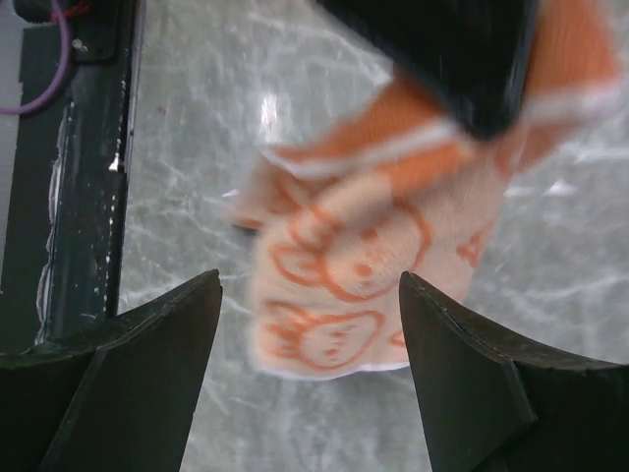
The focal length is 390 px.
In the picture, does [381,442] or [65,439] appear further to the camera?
[381,442]

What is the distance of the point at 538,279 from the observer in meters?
0.34

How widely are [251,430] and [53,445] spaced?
0.32m

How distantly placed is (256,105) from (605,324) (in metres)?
0.38

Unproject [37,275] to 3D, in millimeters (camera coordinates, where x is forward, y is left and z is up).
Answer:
(388, 288, -42)

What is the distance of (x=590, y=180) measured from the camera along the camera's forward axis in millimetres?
342

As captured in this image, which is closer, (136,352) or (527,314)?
(136,352)

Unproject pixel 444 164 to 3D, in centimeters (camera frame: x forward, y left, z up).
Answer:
(13.6, -4.3, 2.4)

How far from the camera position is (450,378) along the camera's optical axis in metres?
0.09

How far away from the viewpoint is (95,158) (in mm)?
403

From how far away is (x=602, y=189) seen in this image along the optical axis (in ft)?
1.11

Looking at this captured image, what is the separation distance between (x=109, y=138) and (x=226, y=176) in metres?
0.14

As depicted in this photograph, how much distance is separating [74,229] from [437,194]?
38.8cm

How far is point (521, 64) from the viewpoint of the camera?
10.8 cm

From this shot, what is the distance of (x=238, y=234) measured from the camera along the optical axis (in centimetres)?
37.4

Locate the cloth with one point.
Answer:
[355,286]

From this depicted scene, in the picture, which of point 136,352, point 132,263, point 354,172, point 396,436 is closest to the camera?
point 136,352

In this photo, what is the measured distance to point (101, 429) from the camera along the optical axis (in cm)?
7.1
